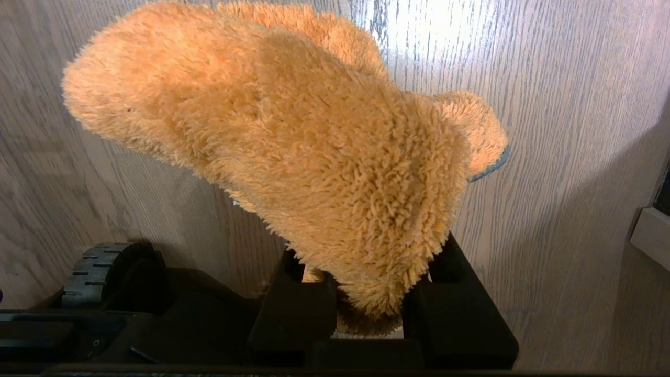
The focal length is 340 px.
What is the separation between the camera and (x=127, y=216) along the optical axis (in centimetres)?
52.1

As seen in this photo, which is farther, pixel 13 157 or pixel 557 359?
pixel 557 359

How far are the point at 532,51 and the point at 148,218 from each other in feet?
1.892

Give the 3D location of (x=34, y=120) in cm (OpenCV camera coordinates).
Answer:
(-41.8, -9.6, 46.1)

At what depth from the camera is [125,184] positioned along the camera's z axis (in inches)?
19.56

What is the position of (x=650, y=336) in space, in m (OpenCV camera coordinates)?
(0.560, 0.263, 0.596)

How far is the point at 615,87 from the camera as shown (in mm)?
414

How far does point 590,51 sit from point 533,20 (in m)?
0.083

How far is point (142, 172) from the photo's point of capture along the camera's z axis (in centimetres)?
48.7

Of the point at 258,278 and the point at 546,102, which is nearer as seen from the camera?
the point at 546,102

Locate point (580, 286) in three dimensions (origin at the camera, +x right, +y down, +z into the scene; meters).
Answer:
(0.401, 0.159, 0.549)

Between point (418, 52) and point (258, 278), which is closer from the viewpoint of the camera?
point (418, 52)

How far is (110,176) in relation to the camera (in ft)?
1.617

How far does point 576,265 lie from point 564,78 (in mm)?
303

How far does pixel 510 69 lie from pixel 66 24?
21.35 inches

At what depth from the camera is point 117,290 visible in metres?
0.441

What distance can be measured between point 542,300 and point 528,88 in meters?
0.360

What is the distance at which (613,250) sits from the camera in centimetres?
52.3

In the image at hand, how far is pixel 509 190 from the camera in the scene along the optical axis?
1.546 ft

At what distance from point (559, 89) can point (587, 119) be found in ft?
0.197

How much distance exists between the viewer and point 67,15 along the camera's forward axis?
403 mm
